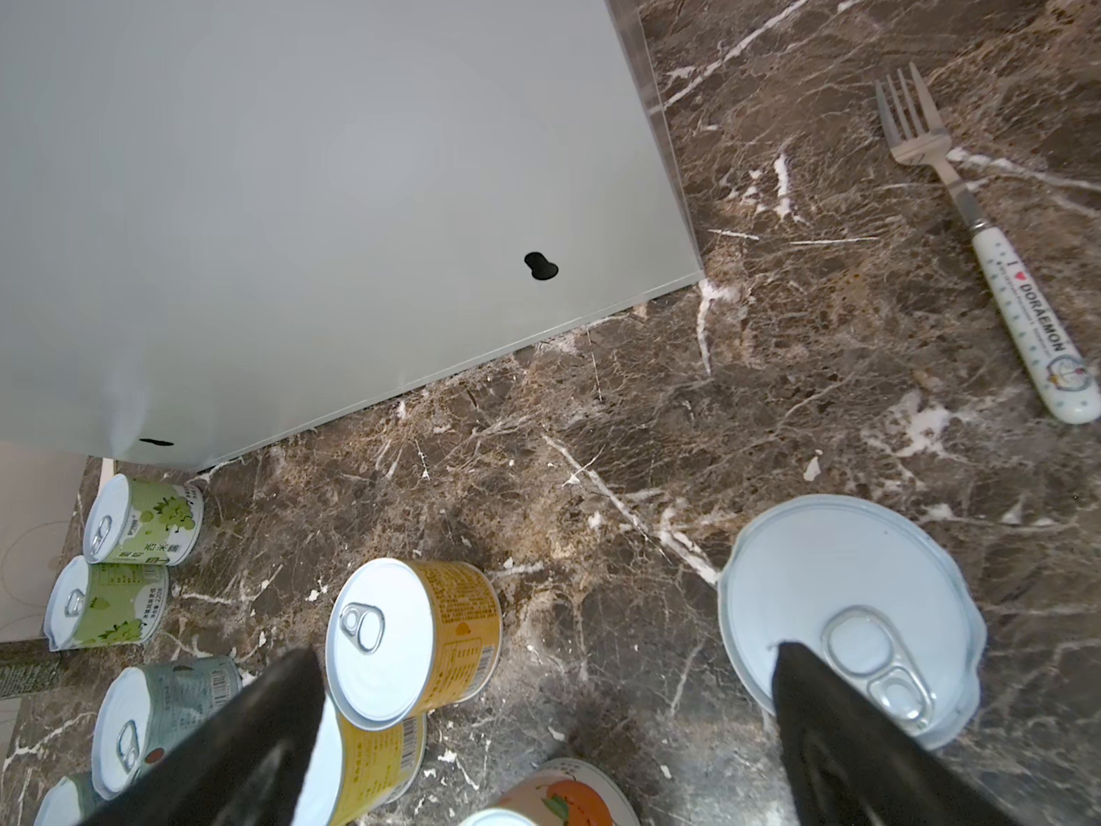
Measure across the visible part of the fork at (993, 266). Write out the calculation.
Physical size ~ 18.1 cm
Endpoints: (885, 77), (1083, 423)
Size in the image = sqrt((1083 - 885)**2 + (423 - 77)**2) = 399 px
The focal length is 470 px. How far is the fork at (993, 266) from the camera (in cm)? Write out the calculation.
Distance = focal length * physical size / size in the image = 470 * 18.1 / 399 = 21.3 cm
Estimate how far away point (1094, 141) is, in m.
0.203
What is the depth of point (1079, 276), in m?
0.194
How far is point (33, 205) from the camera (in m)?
0.182
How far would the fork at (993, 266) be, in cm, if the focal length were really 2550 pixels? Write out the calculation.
Distance = focal length * physical size / size in the image = 2550 * 18.1 / 399 = 115.7 cm
